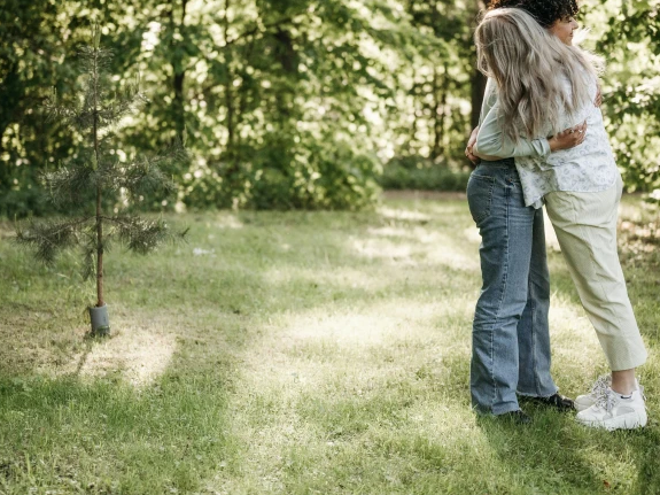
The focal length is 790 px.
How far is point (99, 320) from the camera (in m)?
5.332
